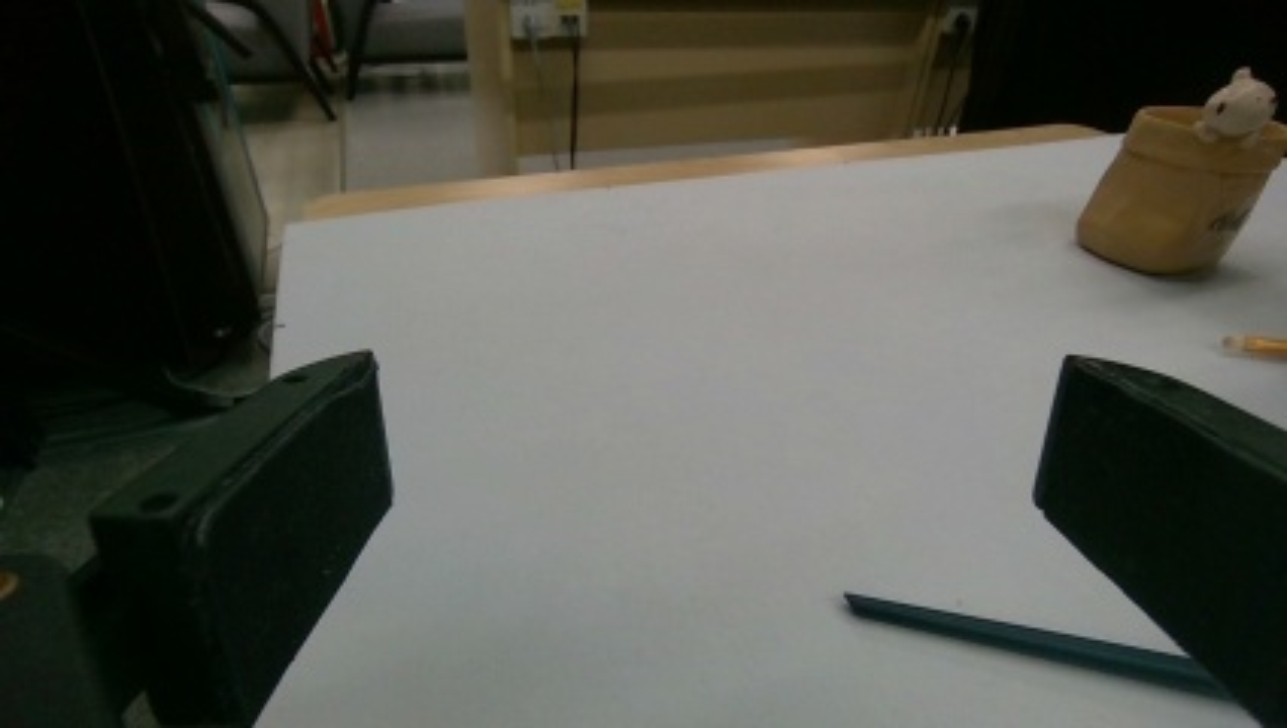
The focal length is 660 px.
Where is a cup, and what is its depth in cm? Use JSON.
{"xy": [1170, 189], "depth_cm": 35.0}
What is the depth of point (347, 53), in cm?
329.2
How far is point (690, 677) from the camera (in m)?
0.165
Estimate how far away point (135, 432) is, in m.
1.239
